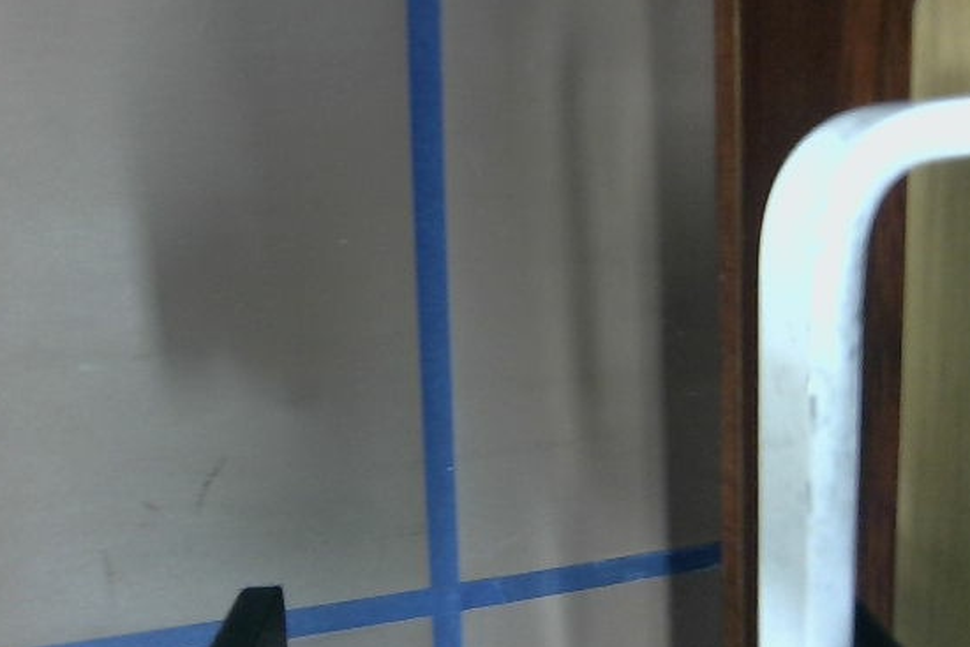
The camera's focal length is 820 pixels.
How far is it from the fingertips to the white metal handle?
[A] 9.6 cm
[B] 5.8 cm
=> [A]
